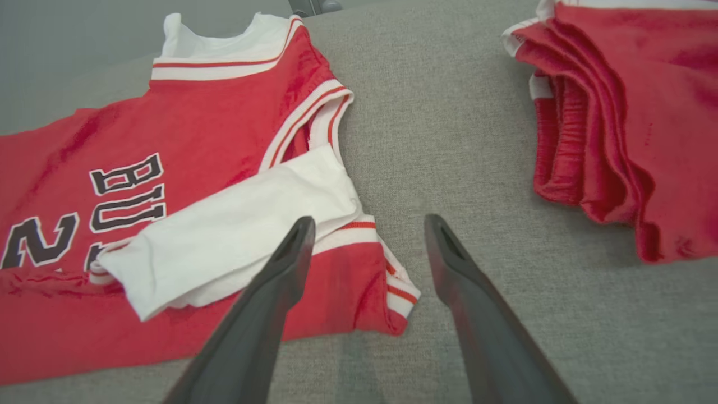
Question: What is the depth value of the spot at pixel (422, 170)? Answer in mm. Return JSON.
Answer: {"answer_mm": 171}

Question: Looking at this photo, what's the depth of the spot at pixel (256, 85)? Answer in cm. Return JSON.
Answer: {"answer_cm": 22.2}

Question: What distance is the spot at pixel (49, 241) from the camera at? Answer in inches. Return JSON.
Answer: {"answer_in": 7.7}

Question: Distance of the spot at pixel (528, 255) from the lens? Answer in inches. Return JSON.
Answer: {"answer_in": 5.5}

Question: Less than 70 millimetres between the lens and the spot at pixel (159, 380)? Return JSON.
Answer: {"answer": false}

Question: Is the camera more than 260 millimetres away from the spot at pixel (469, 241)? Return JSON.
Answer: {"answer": false}

